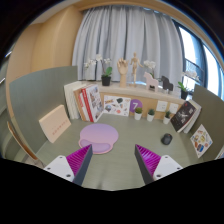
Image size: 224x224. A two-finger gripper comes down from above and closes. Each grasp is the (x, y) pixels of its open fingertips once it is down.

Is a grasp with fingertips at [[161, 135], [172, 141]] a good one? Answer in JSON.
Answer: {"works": true}

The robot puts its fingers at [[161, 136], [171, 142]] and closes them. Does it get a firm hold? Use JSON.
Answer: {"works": true}

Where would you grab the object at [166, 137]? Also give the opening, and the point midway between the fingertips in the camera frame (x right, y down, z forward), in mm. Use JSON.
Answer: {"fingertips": [[161, 137], [171, 143]], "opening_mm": 87, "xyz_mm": [340, 178, 448]}

